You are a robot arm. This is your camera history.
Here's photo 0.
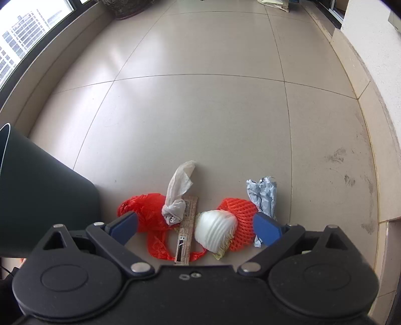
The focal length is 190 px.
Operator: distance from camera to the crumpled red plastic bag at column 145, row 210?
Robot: 0.318 m, roughly.
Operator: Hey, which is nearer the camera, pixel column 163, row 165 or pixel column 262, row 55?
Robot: Pixel column 163, row 165, by the look of it.
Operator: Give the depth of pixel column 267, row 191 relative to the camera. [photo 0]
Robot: Somewhere near 0.272 m.
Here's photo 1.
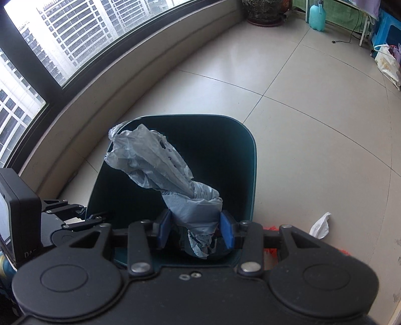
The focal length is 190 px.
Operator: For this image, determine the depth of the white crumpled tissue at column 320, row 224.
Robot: Depth: 0.354 m.
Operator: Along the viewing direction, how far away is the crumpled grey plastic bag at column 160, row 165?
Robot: The crumpled grey plastic bag at column 160, row 165 sits about 0.118 m away.
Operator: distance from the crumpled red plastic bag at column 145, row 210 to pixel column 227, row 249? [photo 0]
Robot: approx 0.160 m
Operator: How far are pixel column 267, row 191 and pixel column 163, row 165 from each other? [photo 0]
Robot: Around 0.219 m.
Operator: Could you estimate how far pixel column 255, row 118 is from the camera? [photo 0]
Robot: 0.396 m or so.
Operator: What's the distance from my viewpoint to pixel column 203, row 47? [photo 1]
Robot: I'd estimate 0.837 m.
